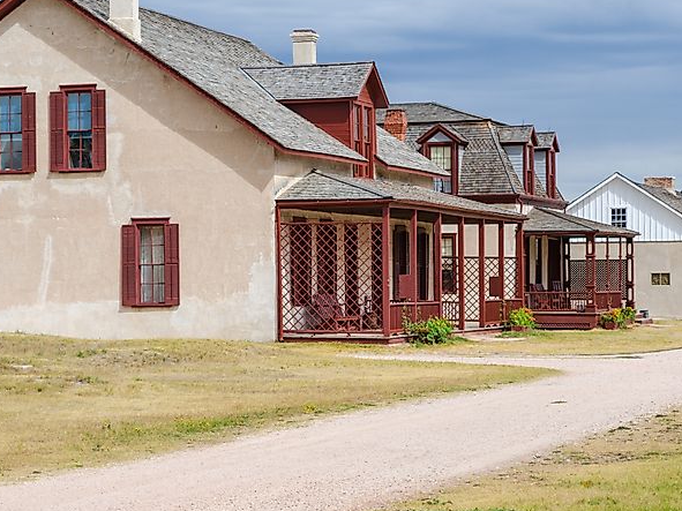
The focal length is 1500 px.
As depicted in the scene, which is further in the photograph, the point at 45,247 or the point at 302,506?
the point at 45,247

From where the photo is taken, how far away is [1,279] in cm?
3436

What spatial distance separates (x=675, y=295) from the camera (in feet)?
186

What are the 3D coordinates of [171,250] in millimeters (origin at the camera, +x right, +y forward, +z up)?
(-3761, 33235, 102)

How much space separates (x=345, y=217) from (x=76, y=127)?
6.77 m

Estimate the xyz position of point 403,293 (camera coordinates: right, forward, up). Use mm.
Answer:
(1400, 33820, -856)

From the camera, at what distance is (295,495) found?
40.1 ft

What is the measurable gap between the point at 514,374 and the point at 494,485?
1233 centimetres

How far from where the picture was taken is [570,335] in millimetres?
39142

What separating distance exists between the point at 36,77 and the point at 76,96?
1037 millimetres

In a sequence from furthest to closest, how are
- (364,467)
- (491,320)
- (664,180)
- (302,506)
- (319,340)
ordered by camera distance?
1. (664,180)
2. (491,320)
3. (319,340)
4. (364,467)
5. (302,506)

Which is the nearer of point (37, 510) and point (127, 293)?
point (37, 510)

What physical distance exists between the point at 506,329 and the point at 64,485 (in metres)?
27.1

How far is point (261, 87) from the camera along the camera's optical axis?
125 feet

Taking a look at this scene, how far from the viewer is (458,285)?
127 ft

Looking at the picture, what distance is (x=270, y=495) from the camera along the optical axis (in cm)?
1223

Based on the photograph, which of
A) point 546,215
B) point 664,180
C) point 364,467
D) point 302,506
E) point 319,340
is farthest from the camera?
point 664,180

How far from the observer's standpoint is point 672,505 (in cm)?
1093

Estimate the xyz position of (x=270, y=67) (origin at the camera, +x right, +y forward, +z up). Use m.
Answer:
(-1.81, 38.70, 4.85)

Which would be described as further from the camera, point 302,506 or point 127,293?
point 127,293

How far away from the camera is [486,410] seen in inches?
748

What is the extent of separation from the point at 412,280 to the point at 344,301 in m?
2.21

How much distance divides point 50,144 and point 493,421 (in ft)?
61.9
